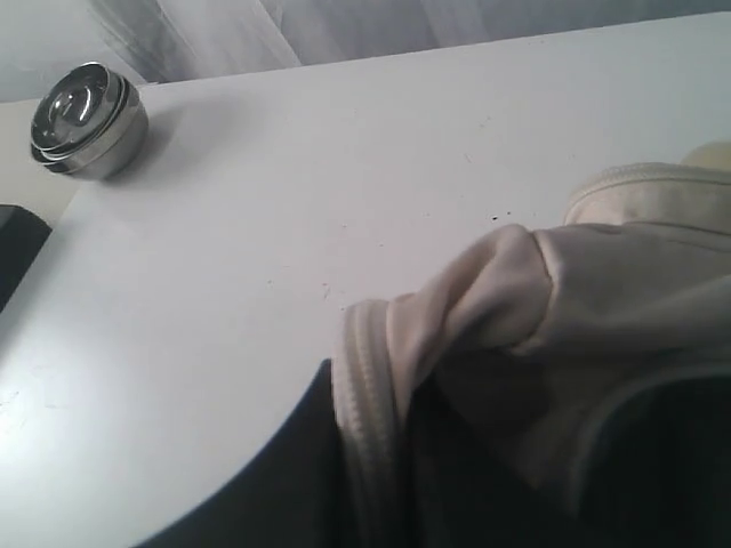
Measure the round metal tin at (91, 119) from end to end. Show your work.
Physical size ≈ 13.6 cm
Edge pixels: (62, 175), (116, 73)
Apparent size = √((116 − 62)² + (175 − 73)²) = 115 px
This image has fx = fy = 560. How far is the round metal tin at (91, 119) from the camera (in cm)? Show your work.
Depth = focal length × physical size ÷ apparent size = 560 × 13.6 ÷ 115 = 66.2 cm
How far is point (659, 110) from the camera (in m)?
0.47
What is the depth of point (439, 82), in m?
0.59
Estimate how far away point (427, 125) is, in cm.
56.0
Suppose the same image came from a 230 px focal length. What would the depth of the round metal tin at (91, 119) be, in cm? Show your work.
Depth = focal length × physical size ÷ apparent size = 230 × 13.6 ÷ 115 = 27.2 cm
